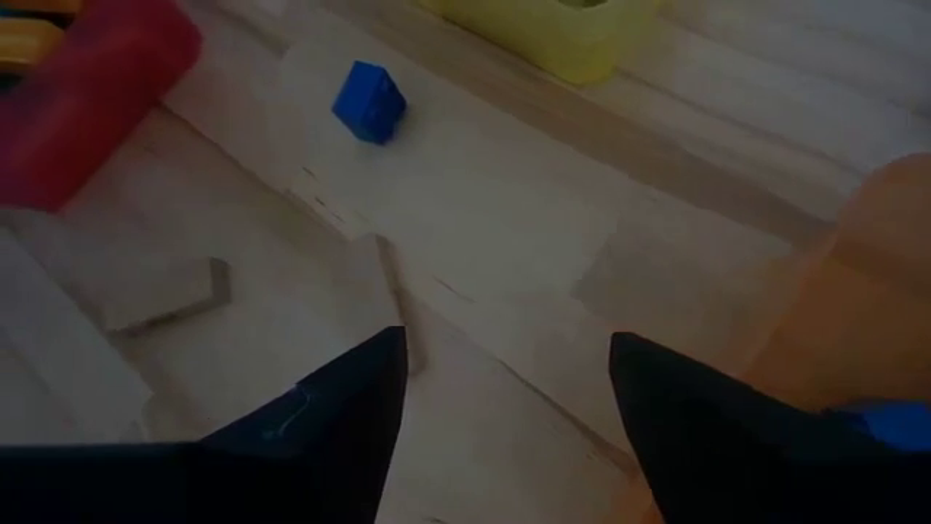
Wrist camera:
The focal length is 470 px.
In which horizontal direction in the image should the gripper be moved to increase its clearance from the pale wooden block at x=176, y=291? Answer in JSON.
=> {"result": "right"}
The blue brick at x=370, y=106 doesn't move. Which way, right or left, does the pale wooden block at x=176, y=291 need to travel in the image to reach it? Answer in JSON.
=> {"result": "right"}
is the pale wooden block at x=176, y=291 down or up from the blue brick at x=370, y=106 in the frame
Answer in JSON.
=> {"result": "down"}
